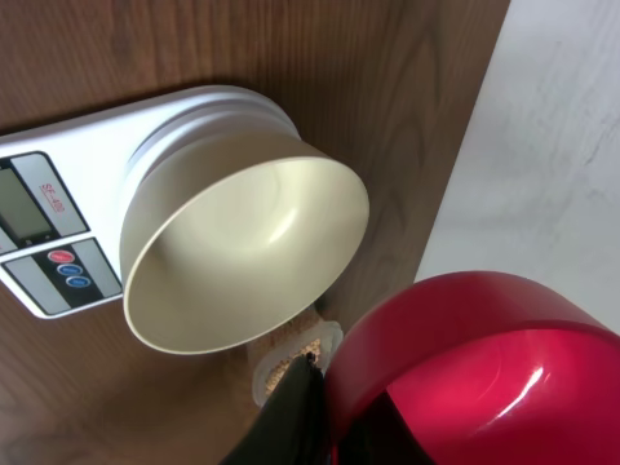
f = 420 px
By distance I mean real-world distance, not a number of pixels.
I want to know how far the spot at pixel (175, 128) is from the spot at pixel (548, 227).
40.2 centimetres.

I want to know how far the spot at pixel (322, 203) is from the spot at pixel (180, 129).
11.5 centimetres.

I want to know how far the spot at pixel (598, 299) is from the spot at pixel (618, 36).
26.2 centimetres.

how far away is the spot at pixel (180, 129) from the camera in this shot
25.6 centimetres.

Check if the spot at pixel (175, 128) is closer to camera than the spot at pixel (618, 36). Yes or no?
Yes.

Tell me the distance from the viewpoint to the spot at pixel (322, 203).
32.0 centimetres.

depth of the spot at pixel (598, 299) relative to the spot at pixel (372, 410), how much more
36.1 centimetres.

